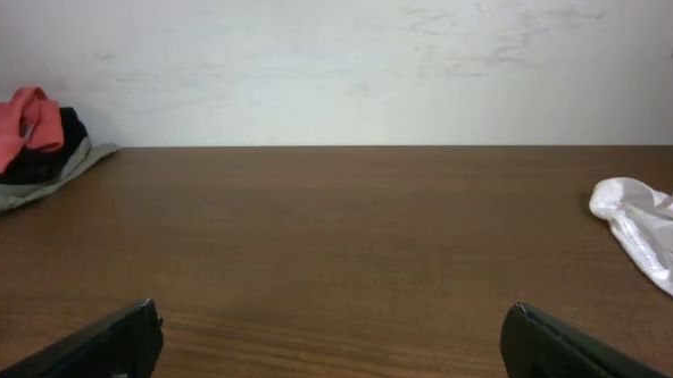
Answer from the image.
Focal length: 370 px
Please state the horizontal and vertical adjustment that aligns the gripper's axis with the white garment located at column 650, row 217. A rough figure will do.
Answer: You'd move 32 cm right and 11 cm down.
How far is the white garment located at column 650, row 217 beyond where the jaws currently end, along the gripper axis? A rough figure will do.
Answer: About 25 cm, forward only.
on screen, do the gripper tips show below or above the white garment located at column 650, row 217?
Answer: In the camera image, the gripper tips are below the white garment located at column 650, row 217.
